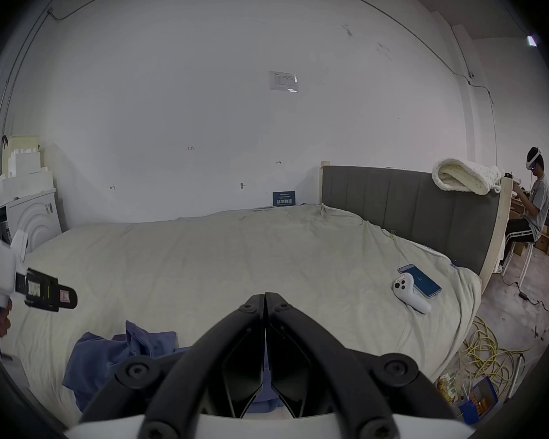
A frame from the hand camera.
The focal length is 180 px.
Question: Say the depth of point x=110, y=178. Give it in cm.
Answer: 93.3 cm

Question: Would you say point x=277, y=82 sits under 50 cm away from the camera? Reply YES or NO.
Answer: NO

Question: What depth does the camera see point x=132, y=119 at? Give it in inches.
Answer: 34.6 in

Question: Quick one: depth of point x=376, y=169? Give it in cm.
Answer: 77.0 cm

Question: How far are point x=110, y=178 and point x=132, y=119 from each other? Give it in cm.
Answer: 45.0 cm

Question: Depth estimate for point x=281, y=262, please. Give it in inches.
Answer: 22.6 in

